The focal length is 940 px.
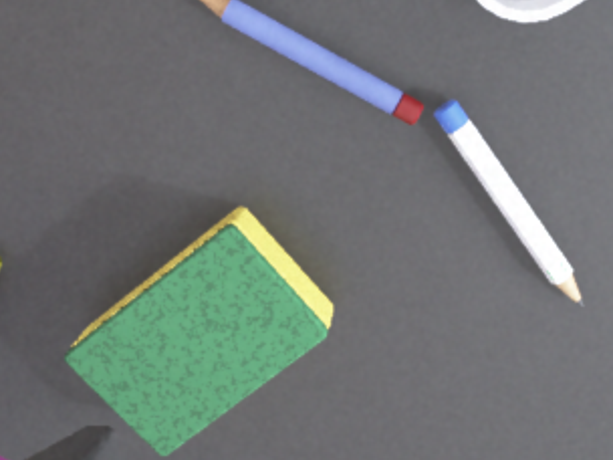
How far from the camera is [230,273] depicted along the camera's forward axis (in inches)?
14.17

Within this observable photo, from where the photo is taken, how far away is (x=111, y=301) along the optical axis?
1.312ft

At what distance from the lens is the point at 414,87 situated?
0.35 metres

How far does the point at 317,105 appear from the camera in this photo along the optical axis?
0.36m

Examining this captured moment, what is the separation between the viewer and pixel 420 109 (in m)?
0.35

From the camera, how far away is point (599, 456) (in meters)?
0.40
